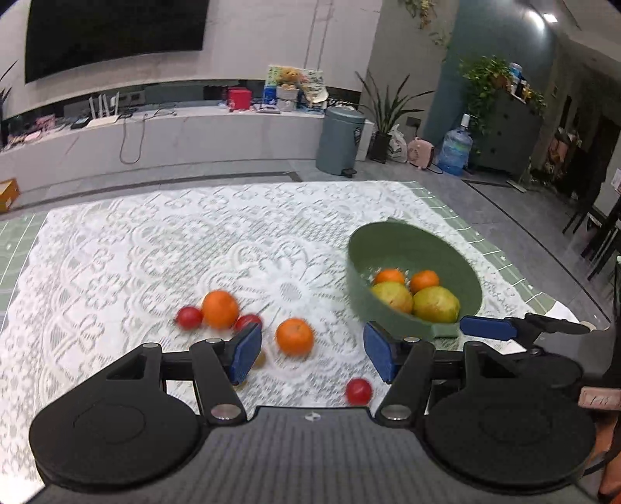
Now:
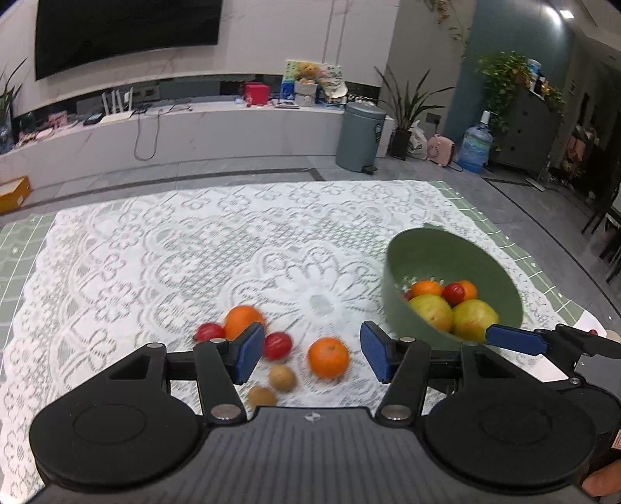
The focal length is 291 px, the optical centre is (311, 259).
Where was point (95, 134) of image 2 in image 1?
[81, 137]
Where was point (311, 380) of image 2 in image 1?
[280, 358]
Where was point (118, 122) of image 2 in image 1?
[104, 126]
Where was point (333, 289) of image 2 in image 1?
[302, 278]
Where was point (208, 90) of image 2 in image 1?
[192, 95]
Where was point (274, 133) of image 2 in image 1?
[255, 138]
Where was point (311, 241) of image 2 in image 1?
[283, 236]
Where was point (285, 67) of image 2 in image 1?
[267, 72]
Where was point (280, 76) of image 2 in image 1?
[263, 82]
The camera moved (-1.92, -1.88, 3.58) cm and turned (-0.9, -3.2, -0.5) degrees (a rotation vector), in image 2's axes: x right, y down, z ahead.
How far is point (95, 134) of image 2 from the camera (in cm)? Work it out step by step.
Same point in image 1: (81, 137)
Lens distortion: too large to triangulate
Depth by eye: about 119.1 cm
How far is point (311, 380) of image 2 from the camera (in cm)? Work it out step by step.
Same point in image 1: (280, 358)
Lens distortion: too large to triangulate
Depth by eye: about 28.6 cm
